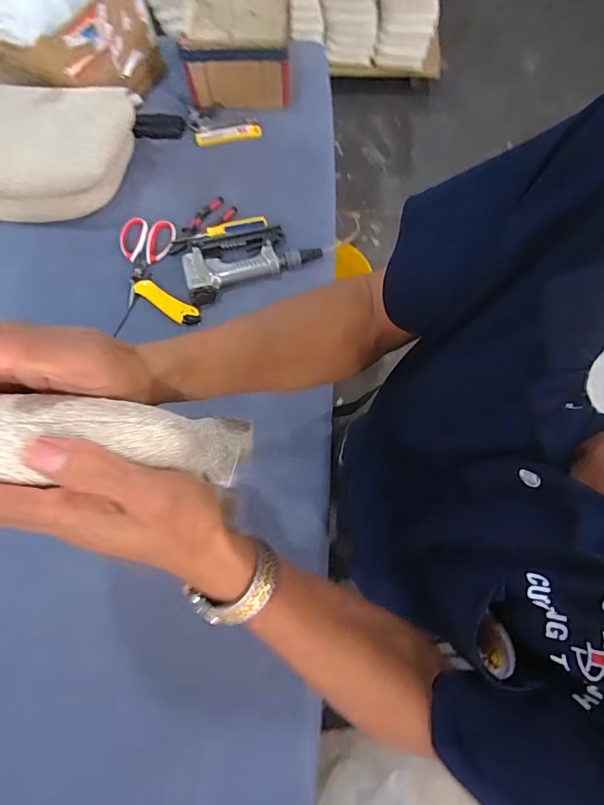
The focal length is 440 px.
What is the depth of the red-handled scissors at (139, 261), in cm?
84.3
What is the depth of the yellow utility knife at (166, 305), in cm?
80.6
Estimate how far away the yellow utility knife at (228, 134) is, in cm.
94.4
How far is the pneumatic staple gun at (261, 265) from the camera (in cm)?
83.1
